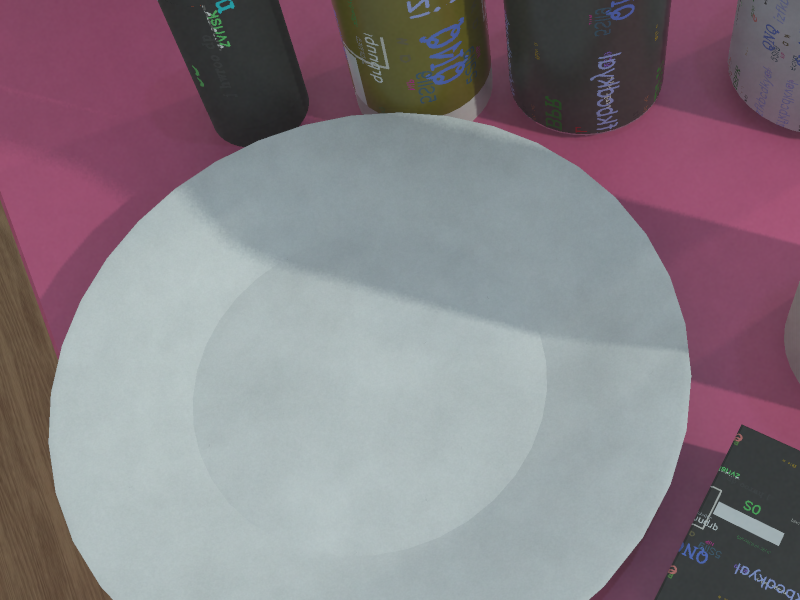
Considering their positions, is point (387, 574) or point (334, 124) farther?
point (334, 124)

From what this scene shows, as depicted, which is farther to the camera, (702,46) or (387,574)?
(702,46)

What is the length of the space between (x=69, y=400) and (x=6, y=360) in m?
1.03

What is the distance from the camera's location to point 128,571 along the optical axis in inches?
15.76

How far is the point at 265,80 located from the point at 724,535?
285 mm

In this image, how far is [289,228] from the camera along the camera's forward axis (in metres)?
0.49

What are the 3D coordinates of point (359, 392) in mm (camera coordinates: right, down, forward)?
(-17, 39, 443)

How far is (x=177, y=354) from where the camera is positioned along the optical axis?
0.46 metres

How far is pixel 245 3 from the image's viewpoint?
45.5 cm

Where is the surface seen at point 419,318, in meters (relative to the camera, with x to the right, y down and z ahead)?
(0.008, 0.008, 0.458)

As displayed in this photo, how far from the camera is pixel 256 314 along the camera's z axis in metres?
0.47

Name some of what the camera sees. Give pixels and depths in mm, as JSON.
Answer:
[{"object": "plate", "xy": [372, 376], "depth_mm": 446}]

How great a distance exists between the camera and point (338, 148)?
1.625 ft

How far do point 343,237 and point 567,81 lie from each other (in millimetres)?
123

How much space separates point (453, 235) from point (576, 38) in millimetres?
101

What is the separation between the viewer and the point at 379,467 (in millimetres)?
425

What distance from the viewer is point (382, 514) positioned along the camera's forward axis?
41.4 cm

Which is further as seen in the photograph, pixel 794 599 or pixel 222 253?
pixel 222 253
